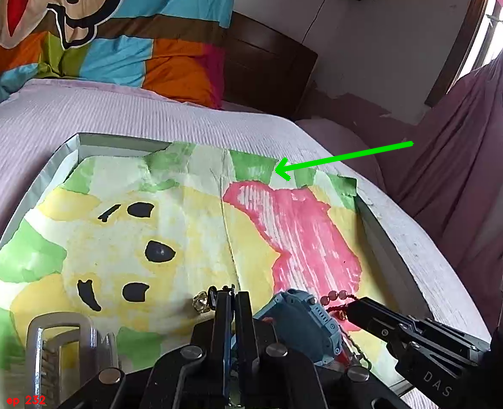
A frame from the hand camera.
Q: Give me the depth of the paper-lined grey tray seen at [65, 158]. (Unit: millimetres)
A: Roughly 188 millimetres.
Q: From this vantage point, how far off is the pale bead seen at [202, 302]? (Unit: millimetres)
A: It's roughly 157 millimetres from the lens.
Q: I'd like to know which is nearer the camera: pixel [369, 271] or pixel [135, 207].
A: pixel [135, 207]
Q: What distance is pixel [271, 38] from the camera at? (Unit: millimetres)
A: The camera is 1344 millimetres from pixel [271, 38].
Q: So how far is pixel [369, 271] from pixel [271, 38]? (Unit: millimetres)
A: roughly 1518 millimetres
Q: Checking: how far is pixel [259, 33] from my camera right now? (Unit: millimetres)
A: About 1303 millimetres from the camera.
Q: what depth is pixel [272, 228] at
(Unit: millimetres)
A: The depth is 256 millimetres.
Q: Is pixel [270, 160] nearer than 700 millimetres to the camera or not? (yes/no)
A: Yes
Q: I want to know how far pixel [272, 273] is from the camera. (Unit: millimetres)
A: I'd estimate 213 millimetres.
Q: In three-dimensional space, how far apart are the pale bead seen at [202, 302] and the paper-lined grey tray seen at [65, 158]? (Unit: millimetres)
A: 173 millimetres
